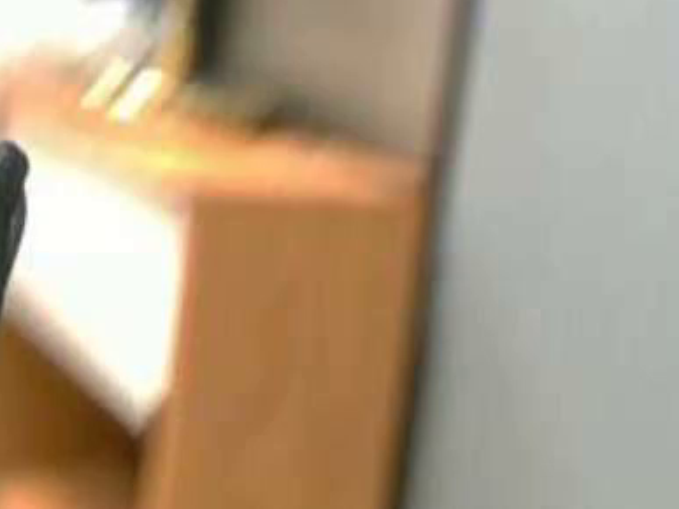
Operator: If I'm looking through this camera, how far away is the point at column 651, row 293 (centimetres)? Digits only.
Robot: 83.0
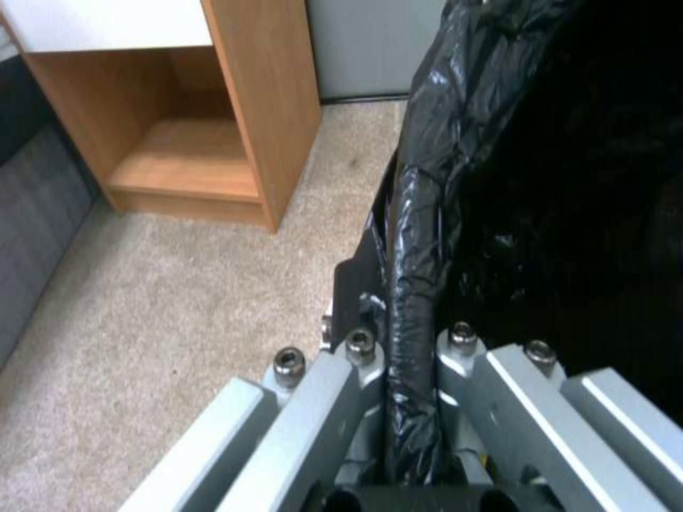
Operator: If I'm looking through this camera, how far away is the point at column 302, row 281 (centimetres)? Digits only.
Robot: 57.4
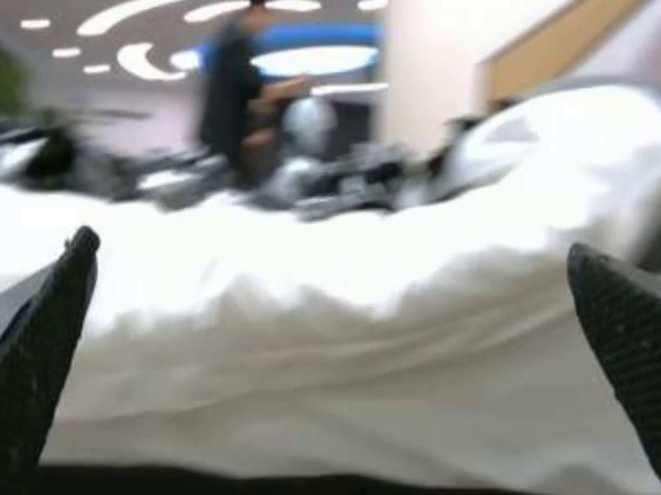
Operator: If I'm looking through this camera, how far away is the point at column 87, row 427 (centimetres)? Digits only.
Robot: 57.4
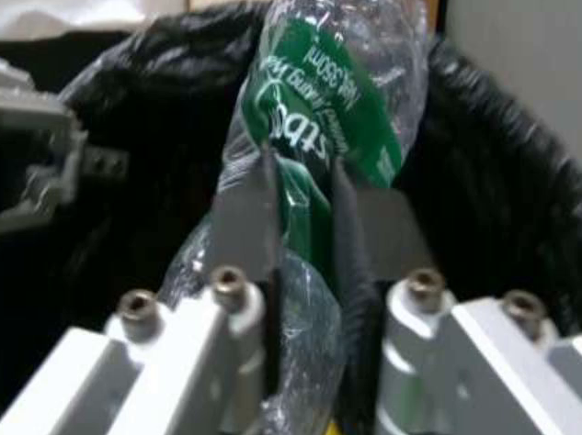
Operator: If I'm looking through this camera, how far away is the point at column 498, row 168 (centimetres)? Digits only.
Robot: 18.4
